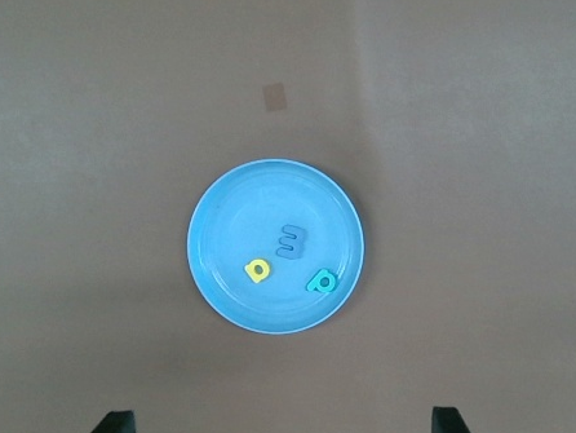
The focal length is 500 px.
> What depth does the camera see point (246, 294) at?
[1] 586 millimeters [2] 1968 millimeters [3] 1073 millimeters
[1]
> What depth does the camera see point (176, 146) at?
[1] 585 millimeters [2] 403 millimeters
[1]
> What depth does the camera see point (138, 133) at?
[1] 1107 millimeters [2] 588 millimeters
[2]
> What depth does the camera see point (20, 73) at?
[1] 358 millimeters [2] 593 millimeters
[2]
